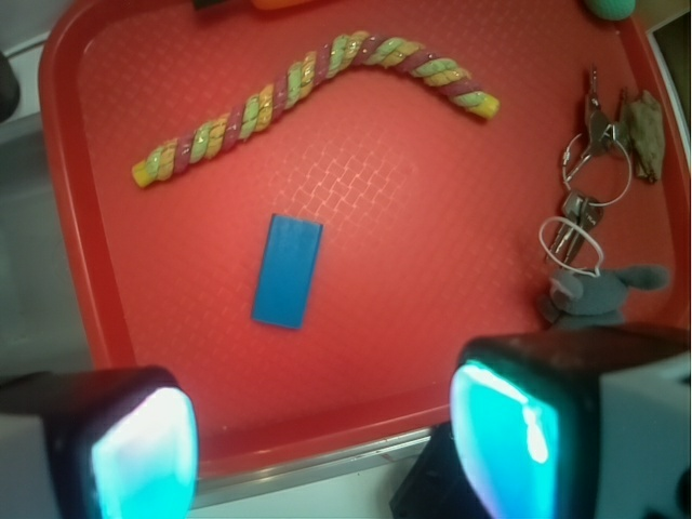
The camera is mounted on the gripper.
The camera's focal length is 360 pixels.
Input: Depth reading at the spot at pixel (48, 183)?
Output: about 0.202 m
Input: The spot at pixel (174, 217) is how far from the spot at pixel (372, 253)?
Output: about 0.119 m
Input: What's the z-distance of the spot at pixel (128, 37) from the camera?
Output: about 0.201 m
